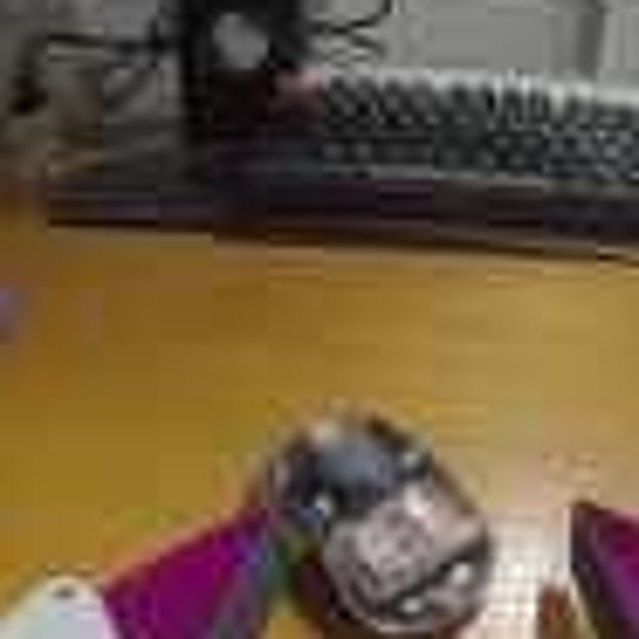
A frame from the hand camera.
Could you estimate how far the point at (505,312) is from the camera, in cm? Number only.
32.1
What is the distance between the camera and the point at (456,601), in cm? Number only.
17.5
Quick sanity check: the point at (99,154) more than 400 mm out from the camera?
yes
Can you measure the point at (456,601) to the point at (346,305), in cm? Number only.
18.8
